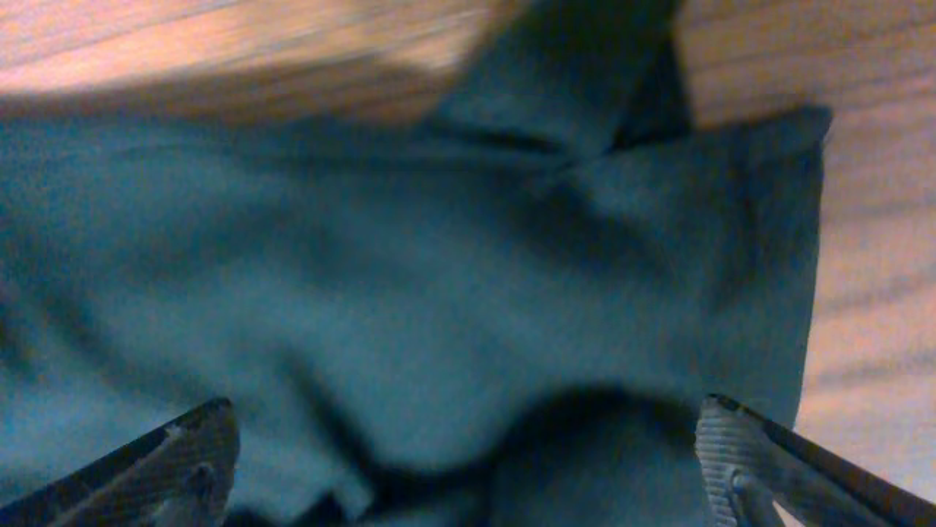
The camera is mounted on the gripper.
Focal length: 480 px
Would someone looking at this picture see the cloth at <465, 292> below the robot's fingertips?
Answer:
no
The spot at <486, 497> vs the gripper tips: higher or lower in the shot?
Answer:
lower
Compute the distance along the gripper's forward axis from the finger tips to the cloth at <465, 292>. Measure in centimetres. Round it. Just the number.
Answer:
4
